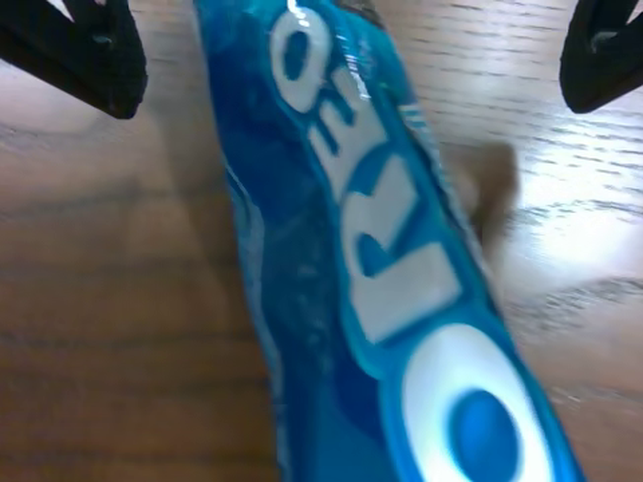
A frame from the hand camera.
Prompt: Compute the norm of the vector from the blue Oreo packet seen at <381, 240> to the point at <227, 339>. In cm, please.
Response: It comes to 5.3 cm.

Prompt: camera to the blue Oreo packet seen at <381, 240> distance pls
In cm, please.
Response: Roughly 6.1 cm from the viewpoint.

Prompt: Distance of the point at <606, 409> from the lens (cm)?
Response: About 8.7 cm from the camera.

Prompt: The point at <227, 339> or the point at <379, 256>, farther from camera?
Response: I think the point at <227, 339>.

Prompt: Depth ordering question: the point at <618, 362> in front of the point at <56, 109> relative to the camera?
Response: yes

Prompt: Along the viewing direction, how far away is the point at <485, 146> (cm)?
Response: I'd say 11.0 cm.

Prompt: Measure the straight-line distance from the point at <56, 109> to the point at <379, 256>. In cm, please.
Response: roughly 11.0 cm

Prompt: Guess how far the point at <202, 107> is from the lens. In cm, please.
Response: Depth: 12.1 cm.

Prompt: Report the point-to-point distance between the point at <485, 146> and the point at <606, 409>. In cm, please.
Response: Estimated: 6.7 cm.

